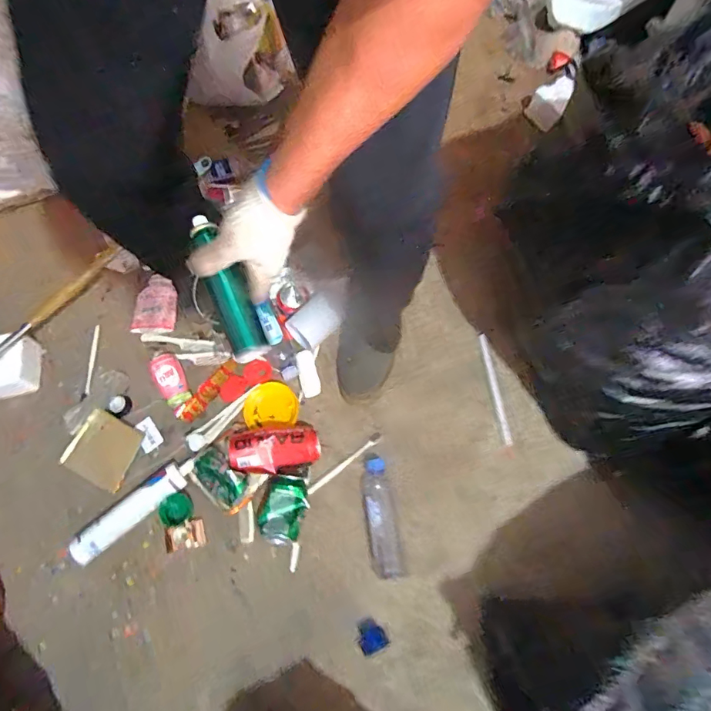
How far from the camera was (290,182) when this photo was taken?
40.9 centimetres

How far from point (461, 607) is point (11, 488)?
2.941 ft

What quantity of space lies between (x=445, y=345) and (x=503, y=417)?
18.2 centimetres

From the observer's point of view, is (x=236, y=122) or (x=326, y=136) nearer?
(x=326, y=136)

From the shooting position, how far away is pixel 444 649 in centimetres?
75.0

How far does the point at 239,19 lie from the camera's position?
1025 millimetres

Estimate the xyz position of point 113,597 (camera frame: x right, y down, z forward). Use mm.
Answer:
(-417, 415, 789)

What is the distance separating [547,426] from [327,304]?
1.528 feet

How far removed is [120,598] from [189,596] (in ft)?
0.393

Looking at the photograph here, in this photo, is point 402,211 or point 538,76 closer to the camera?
point 402,211

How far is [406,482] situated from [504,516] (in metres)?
0.172

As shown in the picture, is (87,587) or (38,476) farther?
(38,476)

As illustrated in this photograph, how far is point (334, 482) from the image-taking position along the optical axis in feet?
2.845

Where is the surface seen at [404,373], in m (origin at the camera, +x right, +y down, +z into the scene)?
(0.098, 0.035, 0.967)

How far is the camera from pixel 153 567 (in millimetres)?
814

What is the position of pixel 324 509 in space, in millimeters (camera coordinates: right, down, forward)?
(-58, 277, 851)

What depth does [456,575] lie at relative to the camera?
790 millimetres

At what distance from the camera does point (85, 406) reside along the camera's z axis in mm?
921

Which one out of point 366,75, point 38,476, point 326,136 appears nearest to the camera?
point 366,75

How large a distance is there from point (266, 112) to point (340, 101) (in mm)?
806

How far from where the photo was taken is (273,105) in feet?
3.437

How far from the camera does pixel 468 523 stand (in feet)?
2.728

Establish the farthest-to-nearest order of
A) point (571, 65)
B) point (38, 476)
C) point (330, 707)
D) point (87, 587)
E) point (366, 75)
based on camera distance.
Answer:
point (571, 65) > point (38, 476) > point (87, 587) > point (330, 707) > point (366, 75)
